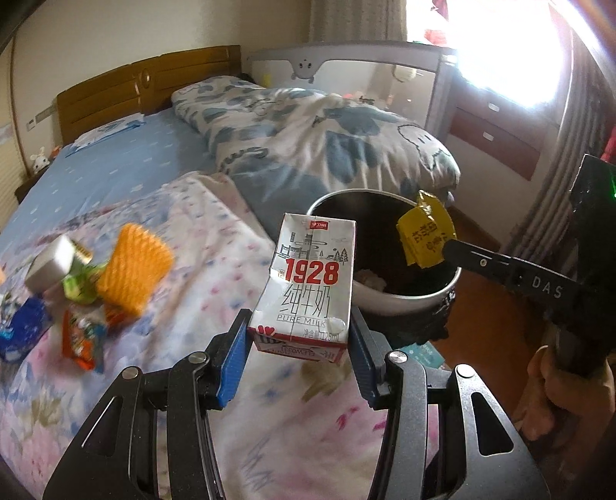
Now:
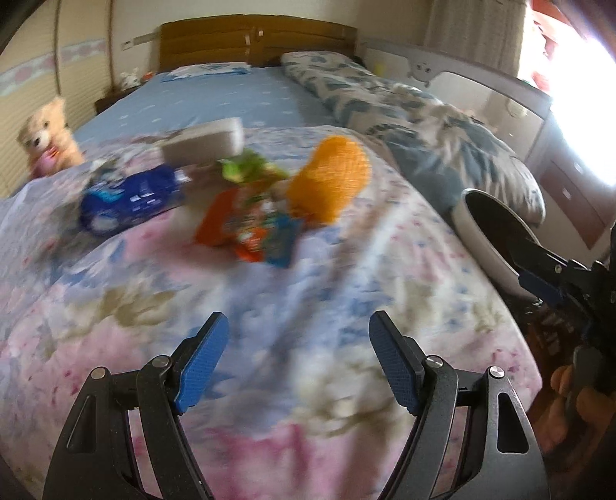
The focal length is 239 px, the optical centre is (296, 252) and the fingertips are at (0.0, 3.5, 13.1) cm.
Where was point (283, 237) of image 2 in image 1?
[100, 344]
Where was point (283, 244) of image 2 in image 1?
[100, 352]
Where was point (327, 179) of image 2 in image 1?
[113, 284]
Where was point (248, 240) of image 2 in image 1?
[81, 353]
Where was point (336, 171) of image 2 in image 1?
[118, 272]
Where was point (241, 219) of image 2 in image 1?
[71, 338]
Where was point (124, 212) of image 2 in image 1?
[19, 343]
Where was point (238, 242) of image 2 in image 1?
[77, 355]
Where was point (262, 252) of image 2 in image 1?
[93, 360]
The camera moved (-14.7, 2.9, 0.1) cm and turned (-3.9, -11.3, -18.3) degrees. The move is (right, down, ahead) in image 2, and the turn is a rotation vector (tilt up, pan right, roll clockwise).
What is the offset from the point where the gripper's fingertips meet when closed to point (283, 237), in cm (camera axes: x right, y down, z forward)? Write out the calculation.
In image 1: (100, 344)
Lens distortion: too large to triangulate
Depth ~ 18.1 cm
Right of the camera = (x - centre x) * depth / focal length = (283 - 296) * 18.1 / 239 = -1.0 cm
Down from the camera = (y - centre y) * depth / focal length = (237 - 252) * 18.1 / 239 = -1.1 cm
From the fingertips = (right, down, depth) - fingertips = (-1.0, -1.1, 18.1) - (0.0, 3.5, 13.1) = (-1.0, -4.6, 5.0) cm
Between the fingers? no
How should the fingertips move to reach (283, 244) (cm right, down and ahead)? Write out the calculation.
In image 1: (100, 352)
Lens distortion: too large to triangulate
Depth ~ 17.9 cm
Right of the camera = (x - centre x) * depth / focal length = (283 - 296) * 17.9 / 239 = -1.0 cm
Down from the camera = (y - centre y) * depth / focal length = (244 - 252) * 17.9 / 239 = -0.6 cm
From the fingertips = (right, down, depth) - fingertips = (-1.0, -0.6, 17.9) - (0.0, 3.5, 13.1) = (-1.0, -4.1, 4.8) cm
Between the fingers? no
